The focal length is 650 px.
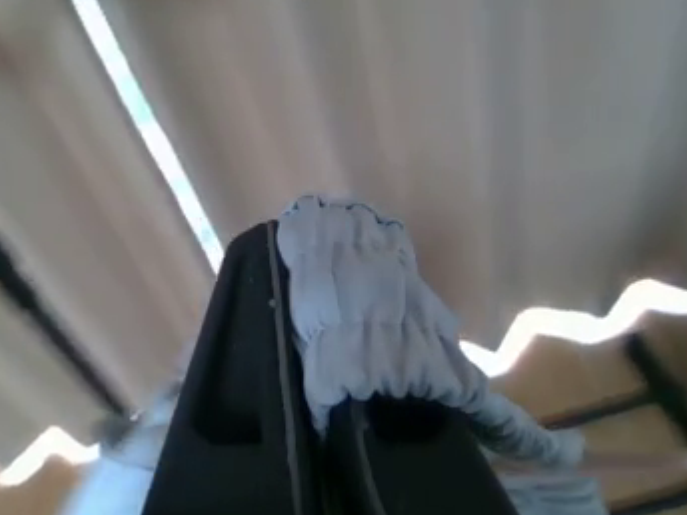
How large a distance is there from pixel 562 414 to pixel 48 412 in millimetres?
916

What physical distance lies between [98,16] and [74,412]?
0.791 metres

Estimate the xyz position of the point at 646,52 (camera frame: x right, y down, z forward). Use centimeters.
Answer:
(36.1, -24.8, 85.0)

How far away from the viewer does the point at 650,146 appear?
3.152 feet

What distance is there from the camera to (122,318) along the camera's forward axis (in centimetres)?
100.5

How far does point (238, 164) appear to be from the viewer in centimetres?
84.6

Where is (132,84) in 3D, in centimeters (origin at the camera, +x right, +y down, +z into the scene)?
(-24.0, -19.8, 71.6)

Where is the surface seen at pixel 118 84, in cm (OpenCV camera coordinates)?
(-25.4, -19.7, 71.1)

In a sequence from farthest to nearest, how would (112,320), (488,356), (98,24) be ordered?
(488,356) → (112,320) → (98,24)

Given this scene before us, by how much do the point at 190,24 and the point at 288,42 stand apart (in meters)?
0.110

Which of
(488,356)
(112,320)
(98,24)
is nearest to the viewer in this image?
(98,24)

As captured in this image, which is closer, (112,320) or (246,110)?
(246,110)

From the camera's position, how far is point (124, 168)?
31.78 inches

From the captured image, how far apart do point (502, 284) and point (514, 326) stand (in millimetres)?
145

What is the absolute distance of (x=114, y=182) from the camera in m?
0.828

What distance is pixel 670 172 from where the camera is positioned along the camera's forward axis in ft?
3.298

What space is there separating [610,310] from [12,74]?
1028mm

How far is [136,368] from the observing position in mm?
1088

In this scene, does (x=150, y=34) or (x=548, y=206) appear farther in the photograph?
(x=548, y=206)

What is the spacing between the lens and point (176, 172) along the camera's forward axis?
0.819 m

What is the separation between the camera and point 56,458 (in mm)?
1235

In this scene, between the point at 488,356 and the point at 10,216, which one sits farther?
the point at 488,356

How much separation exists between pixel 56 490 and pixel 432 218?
2.915 ft
